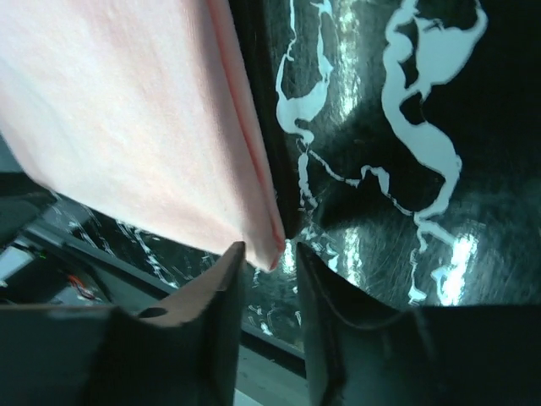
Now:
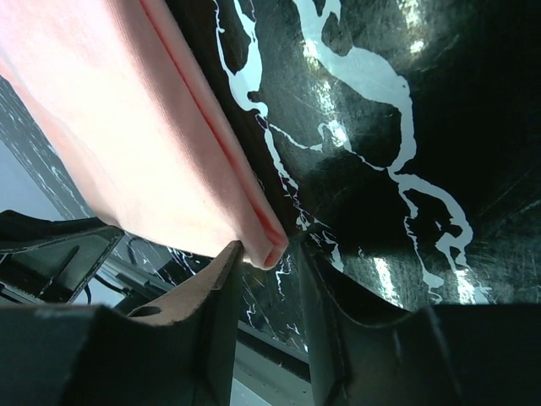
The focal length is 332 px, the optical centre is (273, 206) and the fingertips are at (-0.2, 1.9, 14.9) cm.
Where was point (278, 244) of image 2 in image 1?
[280, 249]
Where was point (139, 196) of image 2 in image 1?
[116, 175]
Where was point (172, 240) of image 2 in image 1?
[148, 225]
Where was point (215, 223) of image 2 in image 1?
[221, 224]
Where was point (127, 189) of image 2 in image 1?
[98, 163]
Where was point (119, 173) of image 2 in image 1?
[94, 148]
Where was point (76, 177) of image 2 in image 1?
[9, 129]
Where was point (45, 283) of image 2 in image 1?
out of view
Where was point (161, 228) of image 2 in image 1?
[140, 212]
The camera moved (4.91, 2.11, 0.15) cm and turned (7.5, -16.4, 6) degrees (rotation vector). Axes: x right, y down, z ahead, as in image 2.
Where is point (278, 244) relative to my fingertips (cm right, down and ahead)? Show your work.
Match in image 1: (280, 249)
Lens distortion: small
Without the rotation = (280, 249) rotated by (-7.5, 16.4, -6) degrees = (387, 292)
Disparity in x = 387 - 278 = 109 px
Pixels from centre = 387 - 273 = 114 px
Depth = (focal length · move right - pixels from centre · move ahead) / disparity = (332 · 4.91 - 114 · 0.15) / 109 = (1630.12 - 17.1) / 109 = 1613.02 / 109 = 14.8 cm
Right of the camera = (x - centre x) · depth / focal length = (278 - 273) · 14.8 / 332 = 0.2 cm
Down from the camera = (y - centre y) · depth / focal length = (244 - 206) · 14.8 / 332 = 1.7 cm
From the fingertips = (right, down, depth) - fingertips = (0.2, 1.7, 14.8) - (-0.2, 1.9, 14.9) = (0.4, -0.2, -0.1) cm
Is that point where the fingertips would close? yes
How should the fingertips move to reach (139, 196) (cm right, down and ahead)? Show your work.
Match in image 1: (116, 175)
Lens distortion: small
Without the rotation = (116, 175) rotated by (-7.5, 16.4, -6) degrees = (221, 230)
Disparity in x = 221 - 139 = 82 px
Pixels from centre = 221 - 273 = -52 px
Depth = (focal length · move right - pixels from centre · move ahead) / disparity = (332 · 4.91 - (-52) · 0.15) / 82 = (1630.12 - (-7.8)) / 82 = 1637.92 / 82 = 20.0 cm
Right of the camera = (x - centre x) · depth / focal length = (139 - 273) · 20.0 / 332 = -8.1 cm
Down from the camera = (y - centre y) · depth / focal length = (196 - 206) · 20.0 / 332 = -0.6 cm
From the fingertips = (right, down, depth) - fingertips = (-8.1, -0.6, 20.0) - (-0.2, 1.9, 14.9) = (-7.9, -2.5, 5.1) cm
Is that point where the fingertips would close? no
